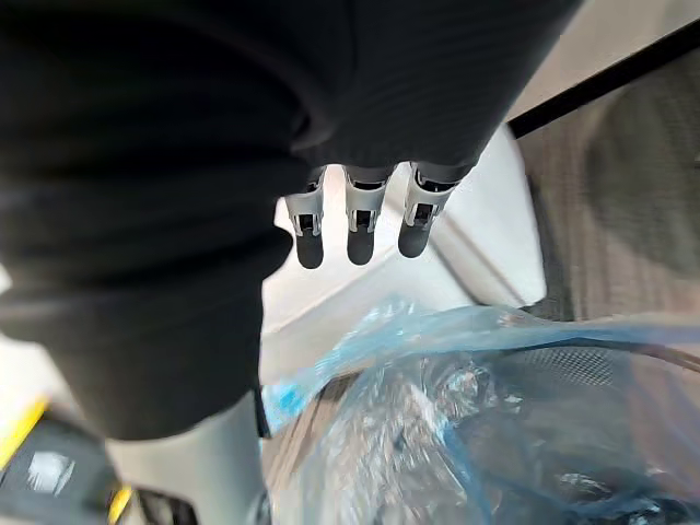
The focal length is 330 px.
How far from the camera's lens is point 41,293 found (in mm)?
48

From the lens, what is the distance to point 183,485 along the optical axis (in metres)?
0.064

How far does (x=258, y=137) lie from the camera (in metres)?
0.052

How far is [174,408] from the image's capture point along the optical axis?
0.060 m

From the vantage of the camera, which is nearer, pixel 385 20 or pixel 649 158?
pixel 385 20

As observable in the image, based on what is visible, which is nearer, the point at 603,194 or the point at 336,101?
the point at 336,101

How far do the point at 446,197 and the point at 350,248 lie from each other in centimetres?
5.5

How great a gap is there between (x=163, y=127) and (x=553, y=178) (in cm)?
70.2

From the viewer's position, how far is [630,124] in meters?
0.546

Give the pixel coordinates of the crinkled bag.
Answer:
(438, 416)

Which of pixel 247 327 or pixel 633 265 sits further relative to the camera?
pixel 633 265

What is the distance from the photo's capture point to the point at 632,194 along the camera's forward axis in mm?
478

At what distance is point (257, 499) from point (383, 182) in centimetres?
9.9

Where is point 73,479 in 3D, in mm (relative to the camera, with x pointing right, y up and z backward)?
(-835, -634, -1018)

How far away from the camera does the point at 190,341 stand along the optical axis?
0.189 ft

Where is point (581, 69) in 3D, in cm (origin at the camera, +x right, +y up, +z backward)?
(48.8, 42.1, -66.5)

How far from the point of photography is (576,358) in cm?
18.1

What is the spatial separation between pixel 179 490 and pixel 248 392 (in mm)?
22
